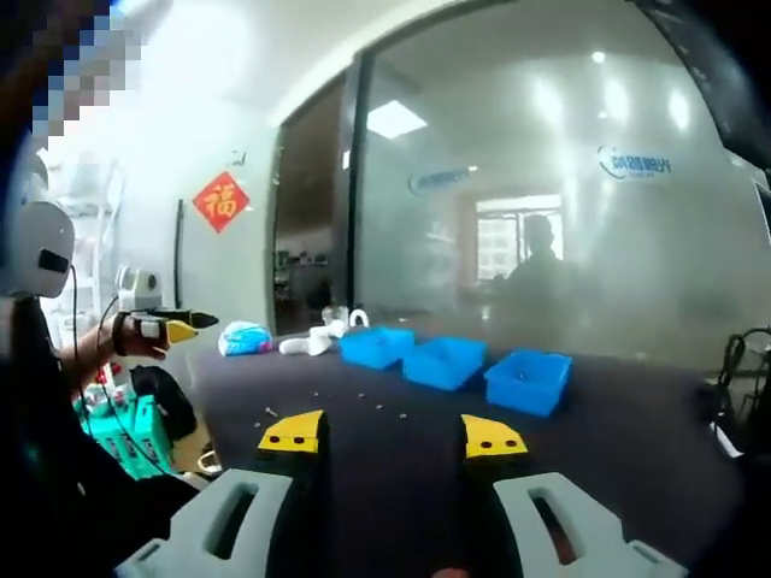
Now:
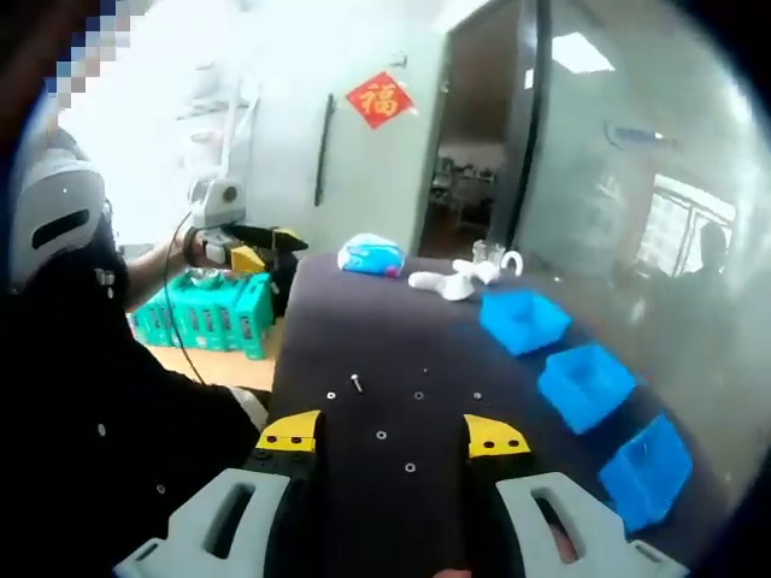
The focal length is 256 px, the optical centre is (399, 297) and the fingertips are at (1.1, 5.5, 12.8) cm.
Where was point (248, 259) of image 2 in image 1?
[182, 328]
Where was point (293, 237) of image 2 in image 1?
[207, 315]
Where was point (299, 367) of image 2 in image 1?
[228, 425]
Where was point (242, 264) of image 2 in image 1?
[176, 334]
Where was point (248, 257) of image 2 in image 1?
[182, 326]
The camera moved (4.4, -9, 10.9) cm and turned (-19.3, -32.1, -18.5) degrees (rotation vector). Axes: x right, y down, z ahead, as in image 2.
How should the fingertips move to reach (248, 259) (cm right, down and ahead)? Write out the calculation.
In image 1: (182, 328)
Lens distortion: too large to triangulate
Depth ≈ 23.5 cm
Right of the camera ≈ -15.9 cm
Down from the camera ≈ -4.0 cm
Offset = (right, down, depth) - fingertips = (-15.9, -4.0, 23.5) - (1.1, 5.5, 12.8) = (-17.0, -9.5, 10.7) cm
If I closed now, would that point be between the fingertips? no
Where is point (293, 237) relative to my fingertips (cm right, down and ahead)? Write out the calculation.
In image 1: (207, 315)
Lens distortion: too large to triangulate
Depth ≈ 30.3 cm
Right of the camera ≈ -13.6 cm
Down from the camera ≈ -7.7 cm
Offset = (right, down, depth) - fingertips = (-13.6, -7.7, 30.3) - (1.1, 5.5, 12.8) = (-14.7, -13.2, 17.5) cm
If I closed now, would that point be between the fingertips? no
